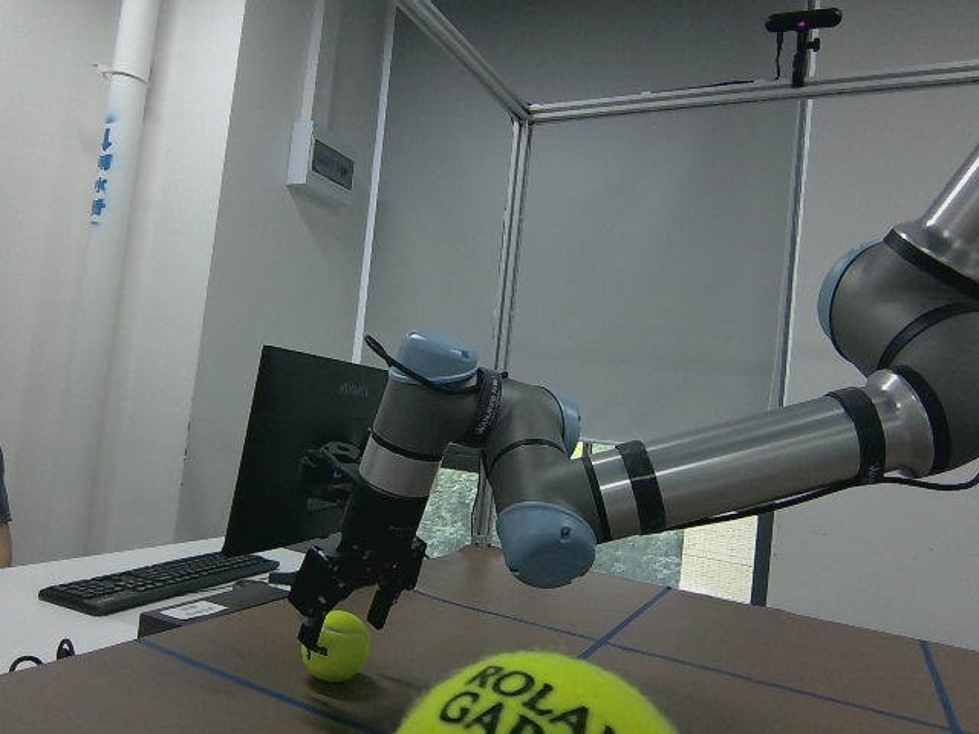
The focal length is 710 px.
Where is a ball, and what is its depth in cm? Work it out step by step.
Location: (344, 635)
Edges: (319, 633), (361, 668)
Size in pixels = √((361 - 319)² + (668 - 633)²) = 55 px
Actual size ≈ 5.6 cm
Depth = focal length · actual size / size in pixels = 710 · 5.6 / 55 = 72.3 cm
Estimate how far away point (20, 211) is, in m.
2.413
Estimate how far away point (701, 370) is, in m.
2.549
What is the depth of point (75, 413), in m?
2.402
